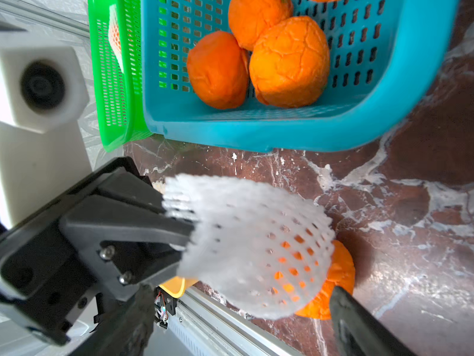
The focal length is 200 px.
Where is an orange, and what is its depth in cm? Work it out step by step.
Location: (340, 278)
Endpoints: (316, 318), (349, 253)
Span in pixels = sqrt((349 - 316)^2 + (318 - 253)^2) = 73 px
True span: about 5.6 cm
Distance from the camera = focal length * true span / span in pixels = 200 * 5.6 / 73 = 15.3 cm
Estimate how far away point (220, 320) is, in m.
0.337
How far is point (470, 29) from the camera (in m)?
0.122
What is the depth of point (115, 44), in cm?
47.5
